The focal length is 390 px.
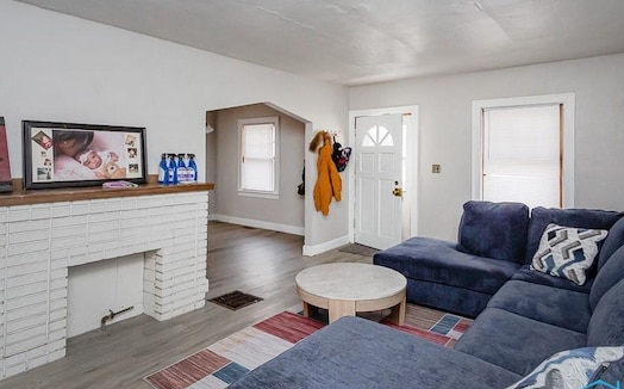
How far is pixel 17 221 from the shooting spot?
2486mm

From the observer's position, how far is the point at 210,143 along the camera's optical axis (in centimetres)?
819

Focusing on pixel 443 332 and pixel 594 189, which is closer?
pixel 443 332

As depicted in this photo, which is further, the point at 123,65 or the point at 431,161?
the point at 431,161

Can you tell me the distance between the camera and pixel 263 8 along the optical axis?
2.81m

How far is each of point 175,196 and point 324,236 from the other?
2740 mm

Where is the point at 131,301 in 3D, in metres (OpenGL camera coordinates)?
(-1.55, -0.92, -3.40)

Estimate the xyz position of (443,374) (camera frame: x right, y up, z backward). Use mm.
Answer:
(515, -701, -1514)

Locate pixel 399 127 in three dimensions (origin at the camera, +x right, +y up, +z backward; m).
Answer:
(1.21, 0.93, -5.41)

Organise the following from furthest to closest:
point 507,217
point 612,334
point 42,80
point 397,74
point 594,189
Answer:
point 397,74 → point 594,189 → point 507,217 → point 42,80 → point 612,334

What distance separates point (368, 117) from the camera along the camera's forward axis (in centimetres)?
580

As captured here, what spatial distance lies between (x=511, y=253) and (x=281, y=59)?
9.74ft

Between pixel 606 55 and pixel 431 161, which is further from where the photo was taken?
pixel 431 161

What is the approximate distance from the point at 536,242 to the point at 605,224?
1.67 ft

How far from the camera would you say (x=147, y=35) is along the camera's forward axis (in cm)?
342

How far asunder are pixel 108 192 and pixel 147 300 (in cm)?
108

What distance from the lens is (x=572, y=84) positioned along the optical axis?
4.24 m

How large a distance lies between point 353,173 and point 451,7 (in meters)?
3.43

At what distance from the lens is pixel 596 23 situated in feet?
10.1

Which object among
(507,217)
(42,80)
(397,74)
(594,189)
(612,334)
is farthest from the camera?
(397,74)

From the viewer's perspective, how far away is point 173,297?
338 cm

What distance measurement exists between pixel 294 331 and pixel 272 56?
8.92 feet

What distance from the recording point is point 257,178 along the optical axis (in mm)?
7579
